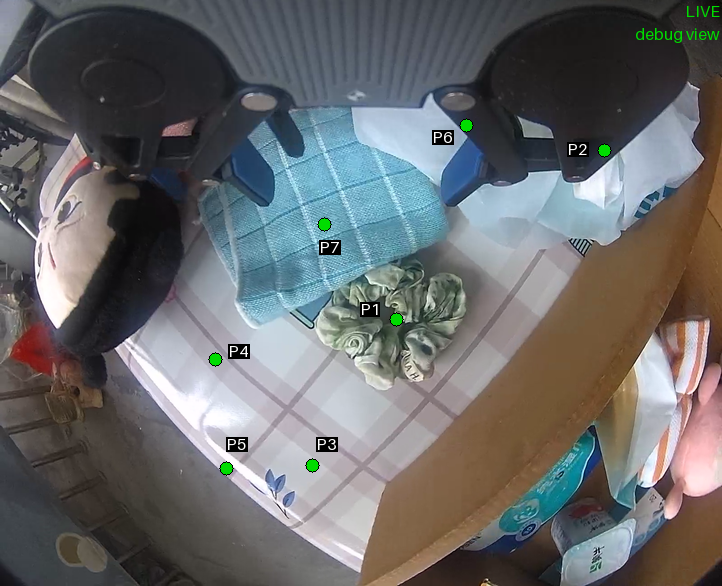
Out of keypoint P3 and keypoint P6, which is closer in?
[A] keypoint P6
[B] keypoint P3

A

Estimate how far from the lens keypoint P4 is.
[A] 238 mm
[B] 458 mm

A

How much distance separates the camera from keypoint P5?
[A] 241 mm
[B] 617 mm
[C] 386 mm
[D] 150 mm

A

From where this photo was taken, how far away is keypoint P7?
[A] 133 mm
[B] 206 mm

B

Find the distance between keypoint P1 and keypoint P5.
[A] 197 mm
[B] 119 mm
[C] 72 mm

A

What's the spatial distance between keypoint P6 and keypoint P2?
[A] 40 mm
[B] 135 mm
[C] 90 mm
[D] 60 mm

A

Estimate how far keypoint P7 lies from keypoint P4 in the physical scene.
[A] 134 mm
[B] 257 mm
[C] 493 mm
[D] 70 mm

A

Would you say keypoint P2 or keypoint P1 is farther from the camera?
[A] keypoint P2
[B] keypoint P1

B

